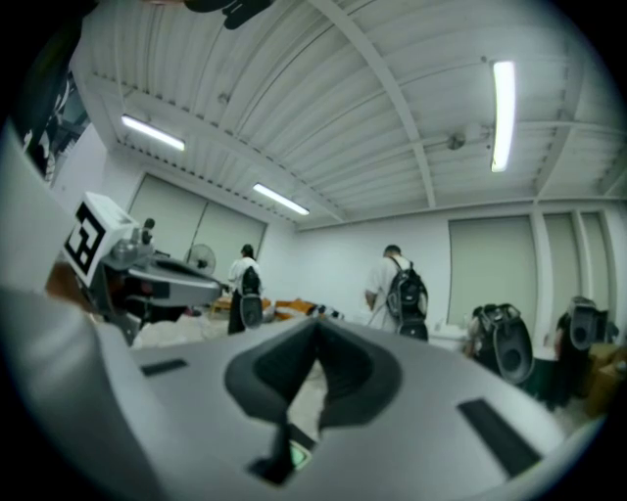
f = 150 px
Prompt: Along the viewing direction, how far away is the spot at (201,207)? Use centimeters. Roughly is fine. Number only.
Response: 310

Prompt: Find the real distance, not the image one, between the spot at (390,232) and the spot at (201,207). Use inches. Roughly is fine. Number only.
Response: 176

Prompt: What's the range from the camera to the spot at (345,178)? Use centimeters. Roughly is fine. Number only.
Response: 230

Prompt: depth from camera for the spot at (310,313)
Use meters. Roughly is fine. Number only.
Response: 3.03

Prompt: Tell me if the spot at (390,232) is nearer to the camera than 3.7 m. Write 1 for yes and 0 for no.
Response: 1

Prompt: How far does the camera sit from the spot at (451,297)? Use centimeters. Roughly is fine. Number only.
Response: 178

